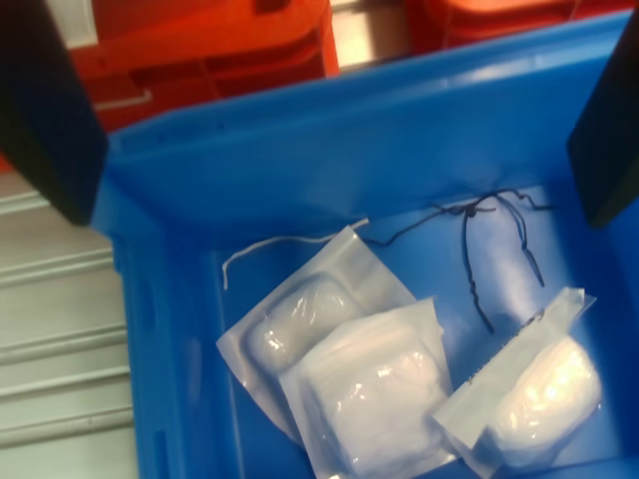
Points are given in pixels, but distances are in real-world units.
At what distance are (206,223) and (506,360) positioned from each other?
0.140 metres

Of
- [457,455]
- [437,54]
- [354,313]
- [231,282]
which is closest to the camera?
[437,54]

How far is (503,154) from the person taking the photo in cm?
26.0

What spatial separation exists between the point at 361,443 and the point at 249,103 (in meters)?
0.134

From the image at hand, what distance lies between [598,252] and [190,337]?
0.633 feet

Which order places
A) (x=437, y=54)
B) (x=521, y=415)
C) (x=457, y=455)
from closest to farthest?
(x=437, y=54), (x=521, y=415), (x=457, y=455)

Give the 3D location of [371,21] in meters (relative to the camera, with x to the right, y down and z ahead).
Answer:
(0.029, -0.118, 0.340)

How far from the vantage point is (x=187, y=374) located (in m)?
0.246

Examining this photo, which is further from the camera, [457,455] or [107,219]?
[457,455]

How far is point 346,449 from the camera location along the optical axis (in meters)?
0.236

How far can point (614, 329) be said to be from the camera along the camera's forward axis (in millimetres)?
281

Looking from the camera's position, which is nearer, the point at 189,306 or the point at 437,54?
the point at 437,54

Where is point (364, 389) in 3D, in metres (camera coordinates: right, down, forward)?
(0.017, 0.060, 0.234)

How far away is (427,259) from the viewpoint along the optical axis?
298 millimetres

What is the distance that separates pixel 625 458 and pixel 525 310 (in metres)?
0.073

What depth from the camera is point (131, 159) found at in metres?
0.202

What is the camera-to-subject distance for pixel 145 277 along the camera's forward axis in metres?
0.244

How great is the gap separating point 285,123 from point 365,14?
0.170 meters

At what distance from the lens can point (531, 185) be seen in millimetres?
301

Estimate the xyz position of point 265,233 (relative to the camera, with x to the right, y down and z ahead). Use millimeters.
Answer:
(-27, 0, 300)

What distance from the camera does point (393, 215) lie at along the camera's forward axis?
30.6 cm

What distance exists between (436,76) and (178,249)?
13.7 centimetres

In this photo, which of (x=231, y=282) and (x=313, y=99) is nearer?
(x=313, y=99)
